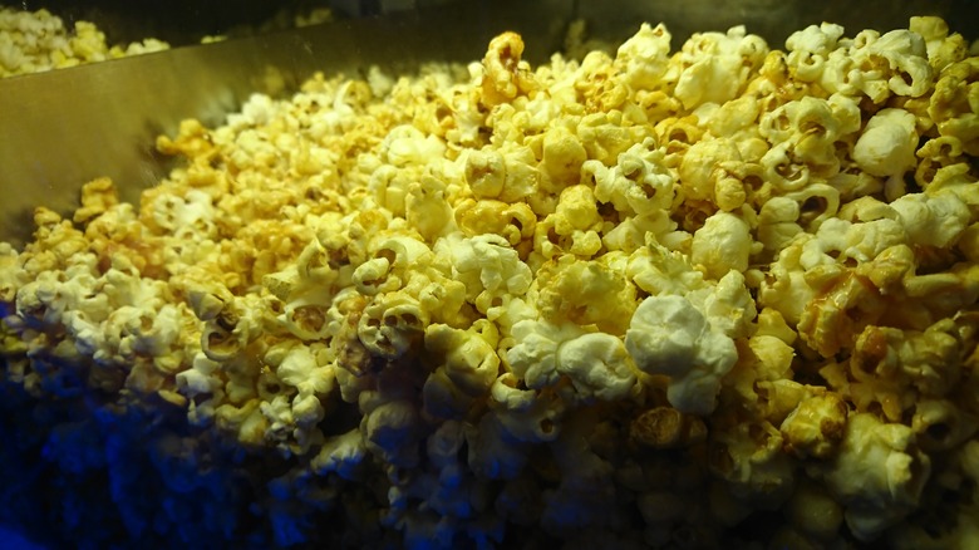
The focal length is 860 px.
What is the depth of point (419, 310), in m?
0.262
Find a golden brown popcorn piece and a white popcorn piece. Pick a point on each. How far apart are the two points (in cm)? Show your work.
Golden brown popcorn piece: pixel (665, 430), depth: about 24.4 cm
White popcorn piece: pixel (876, 475), depth: about 23.0 cm
Gap across the image: about 5.4 cm
Depth gap = 24.4 - 23.0 = 1.4 cm
Total distance = sqrt(gap across the image^2 + depth gap^2) = sqrt(5.4^2 + 1.4^2) = 5.6 cm
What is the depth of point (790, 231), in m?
0.283
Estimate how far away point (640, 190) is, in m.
0.282
